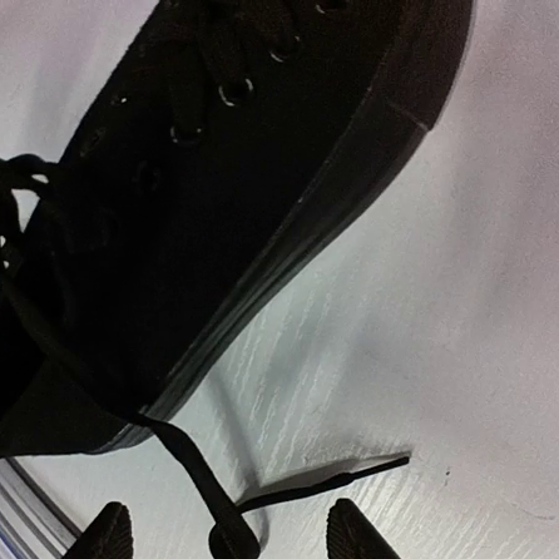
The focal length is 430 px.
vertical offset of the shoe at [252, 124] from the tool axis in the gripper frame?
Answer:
0.082m up
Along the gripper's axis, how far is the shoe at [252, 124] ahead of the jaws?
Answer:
Around 0.044m
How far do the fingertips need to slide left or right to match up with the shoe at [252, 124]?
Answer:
0.003m right
